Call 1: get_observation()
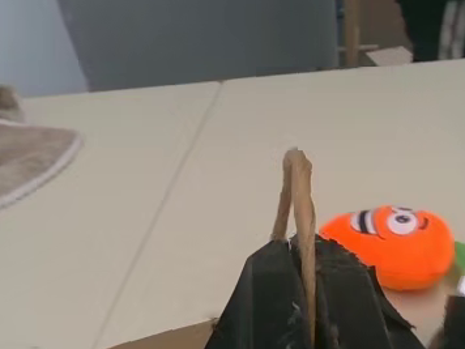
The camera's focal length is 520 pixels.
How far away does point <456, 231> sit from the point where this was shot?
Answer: 0.374 m.
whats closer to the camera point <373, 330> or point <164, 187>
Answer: Point <373, 330>.
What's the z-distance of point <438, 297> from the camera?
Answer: 0.328 m.
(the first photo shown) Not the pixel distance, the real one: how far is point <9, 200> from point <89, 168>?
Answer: 0.087 m.
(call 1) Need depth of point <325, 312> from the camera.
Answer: 0.066 m.
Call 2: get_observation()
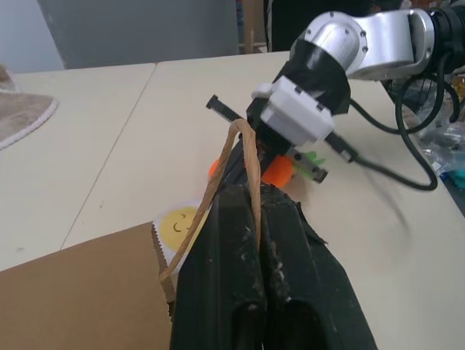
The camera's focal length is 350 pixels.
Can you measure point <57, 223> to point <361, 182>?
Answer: 0.319 m.
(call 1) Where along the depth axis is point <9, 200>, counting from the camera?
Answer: 0.539 m.
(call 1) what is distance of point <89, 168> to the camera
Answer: 0.573 m.
